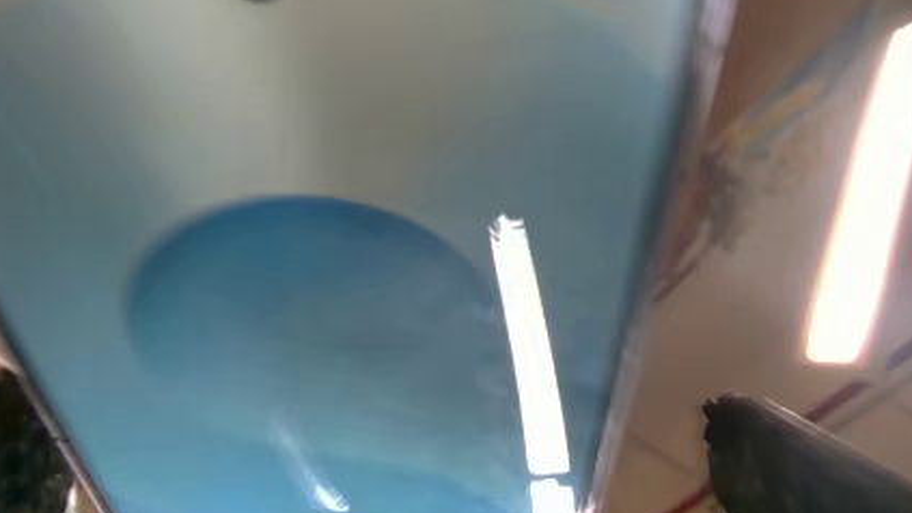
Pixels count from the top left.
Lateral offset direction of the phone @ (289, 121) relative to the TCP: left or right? Left.
